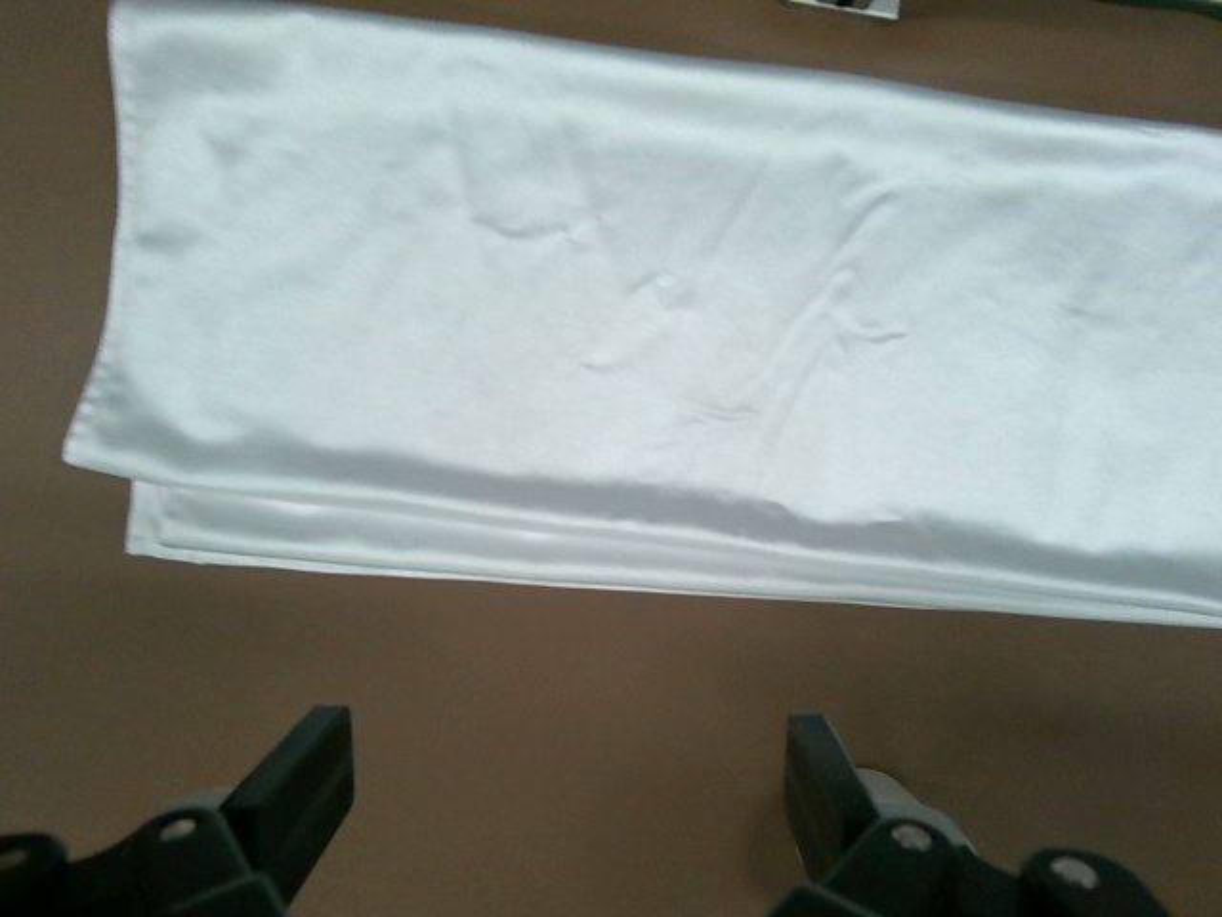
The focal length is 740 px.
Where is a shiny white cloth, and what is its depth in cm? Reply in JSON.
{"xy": [485, 304], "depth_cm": 49.0}
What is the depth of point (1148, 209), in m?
0.515
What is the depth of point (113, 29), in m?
0.447
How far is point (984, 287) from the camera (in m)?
0.510
